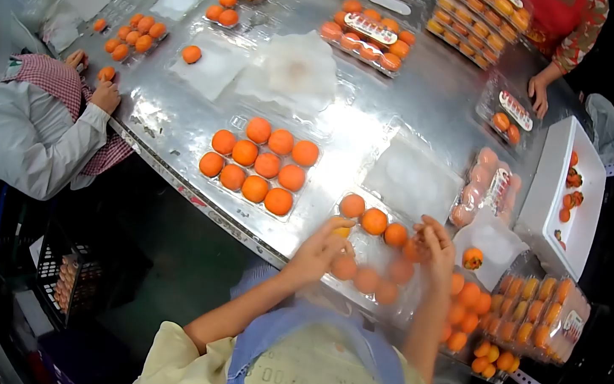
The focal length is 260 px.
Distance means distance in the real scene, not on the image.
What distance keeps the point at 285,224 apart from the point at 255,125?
0.206 meters

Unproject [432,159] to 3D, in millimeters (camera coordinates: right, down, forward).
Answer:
(265, -70, 504)

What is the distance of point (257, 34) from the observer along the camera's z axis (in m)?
0.563

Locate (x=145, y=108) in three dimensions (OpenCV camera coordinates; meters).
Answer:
(-0.413, -0.211, 0.546)

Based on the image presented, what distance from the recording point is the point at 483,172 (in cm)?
49.4

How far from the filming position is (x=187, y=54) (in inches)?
20.72

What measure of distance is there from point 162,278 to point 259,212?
43.49 inches

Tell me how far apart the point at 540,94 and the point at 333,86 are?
681 millimetres

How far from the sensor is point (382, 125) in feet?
1.809

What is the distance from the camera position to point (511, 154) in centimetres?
55.1

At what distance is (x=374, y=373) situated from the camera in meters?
0.234

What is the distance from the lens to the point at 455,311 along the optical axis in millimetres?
463

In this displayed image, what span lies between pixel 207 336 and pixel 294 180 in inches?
12.44

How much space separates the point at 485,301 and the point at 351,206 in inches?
15.26

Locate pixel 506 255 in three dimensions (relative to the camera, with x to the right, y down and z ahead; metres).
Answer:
(0.464, 0.148, 0.464)

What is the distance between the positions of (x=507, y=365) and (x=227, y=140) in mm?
883

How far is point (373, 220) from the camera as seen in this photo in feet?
1.596

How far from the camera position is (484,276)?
47.6 cm
